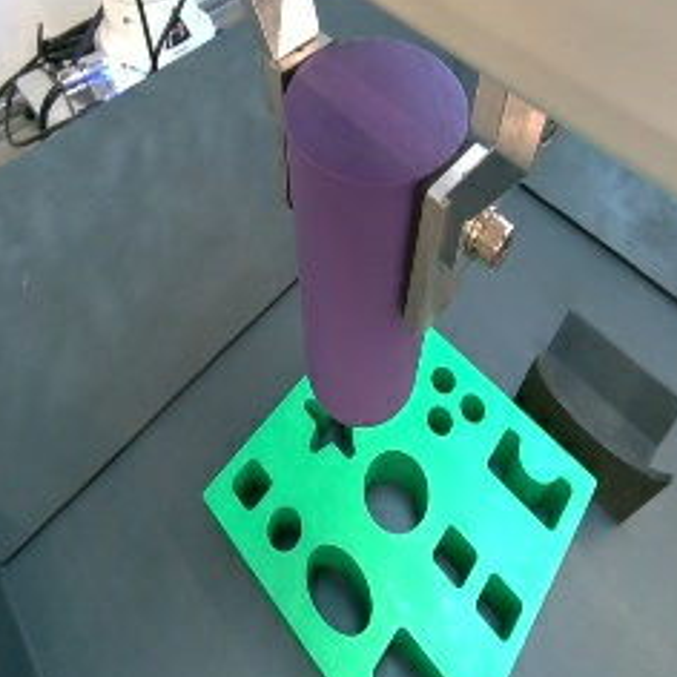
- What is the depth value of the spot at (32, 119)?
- 64.0 cm
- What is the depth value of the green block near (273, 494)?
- 35.8 cm
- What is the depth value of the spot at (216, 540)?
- 38.9 cm
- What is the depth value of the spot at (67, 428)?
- 38.8 cm
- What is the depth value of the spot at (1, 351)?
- 35.1 cm
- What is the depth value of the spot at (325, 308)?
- 14.1 cm
